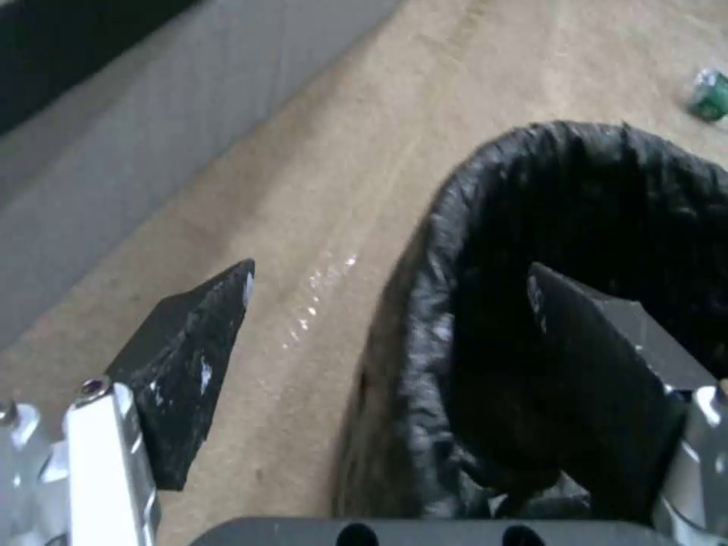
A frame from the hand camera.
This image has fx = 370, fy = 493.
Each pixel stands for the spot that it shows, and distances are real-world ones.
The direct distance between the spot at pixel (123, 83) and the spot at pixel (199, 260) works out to 16.6 cm.
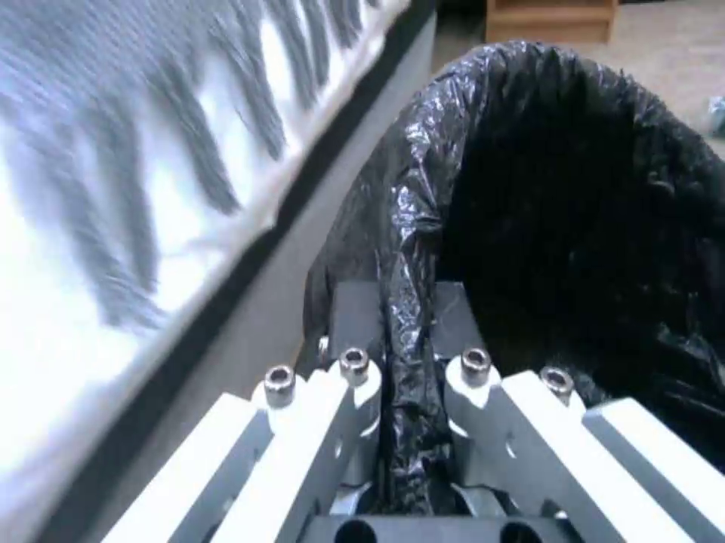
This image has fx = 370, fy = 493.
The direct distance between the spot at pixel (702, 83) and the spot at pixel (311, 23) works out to 112.9 cm.
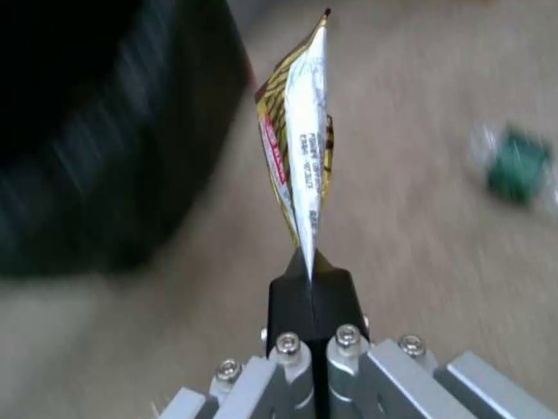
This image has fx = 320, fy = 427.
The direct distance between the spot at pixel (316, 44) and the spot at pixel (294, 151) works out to 3.3 cm.
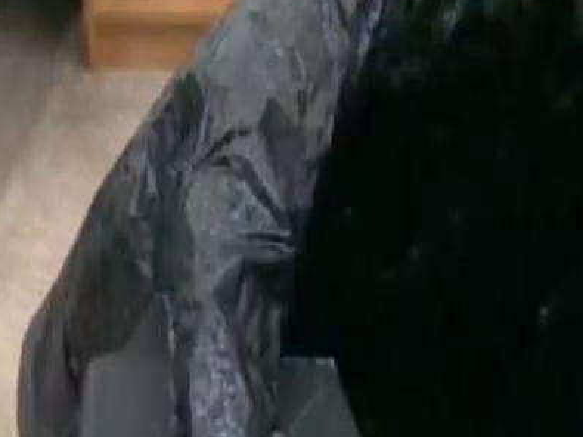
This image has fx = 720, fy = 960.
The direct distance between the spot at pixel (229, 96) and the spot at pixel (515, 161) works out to 9.5 cm.
